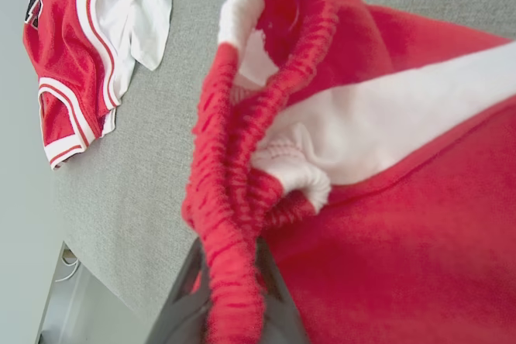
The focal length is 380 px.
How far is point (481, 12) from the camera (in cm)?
14.8
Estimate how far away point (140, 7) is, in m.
0.308
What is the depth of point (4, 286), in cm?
88.8
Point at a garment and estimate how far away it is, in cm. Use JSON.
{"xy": [96, 29], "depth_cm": 32.6}
